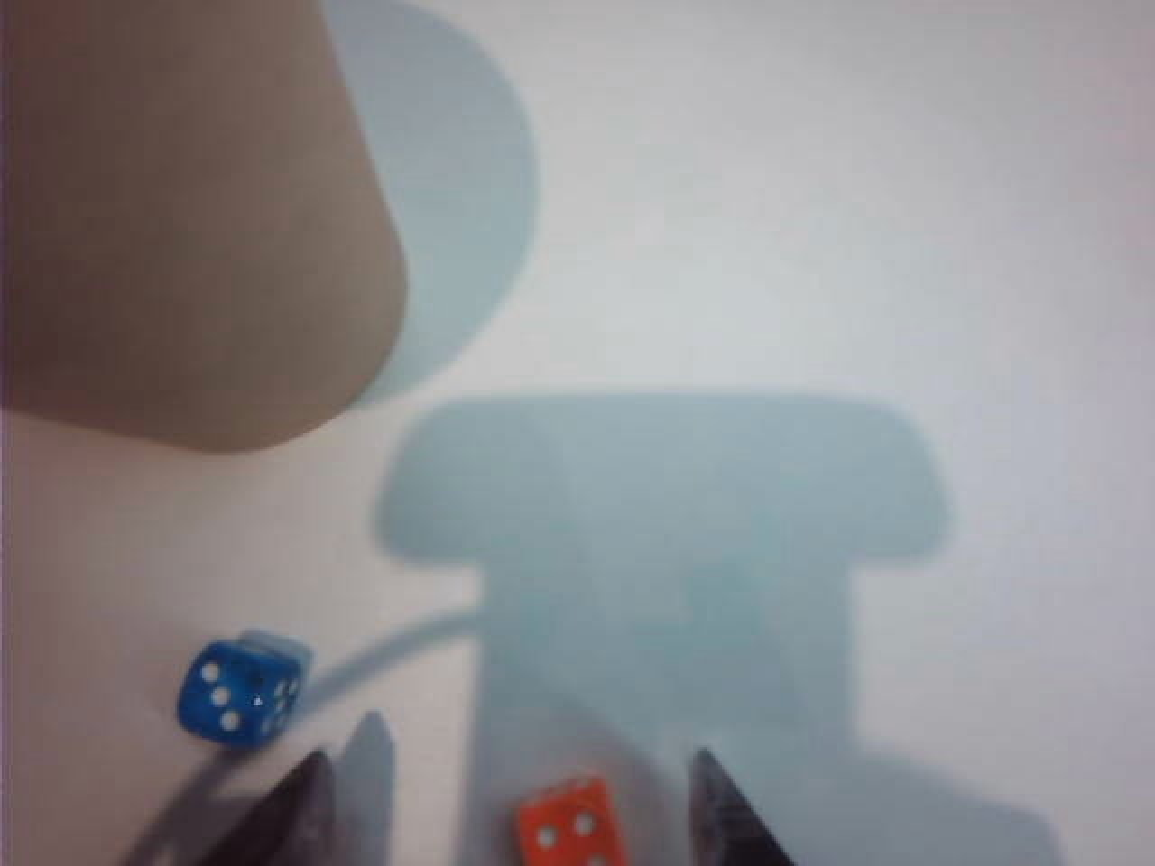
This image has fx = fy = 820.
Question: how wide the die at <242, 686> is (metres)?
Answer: 0.015 m

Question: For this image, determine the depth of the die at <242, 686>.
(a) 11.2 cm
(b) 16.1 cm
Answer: (a)

